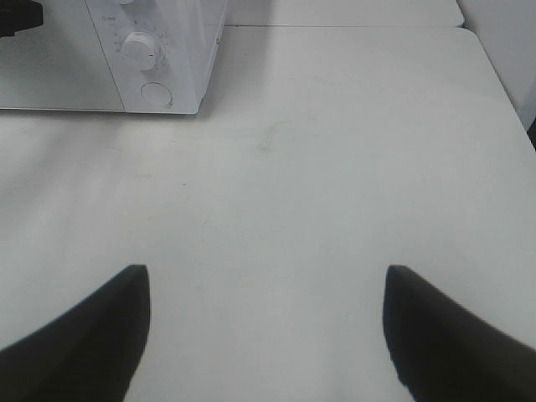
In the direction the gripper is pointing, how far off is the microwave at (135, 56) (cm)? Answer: 36.5 cm.
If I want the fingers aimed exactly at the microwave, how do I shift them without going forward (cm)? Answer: 13.3 cm to the left, 4.1 cm up.
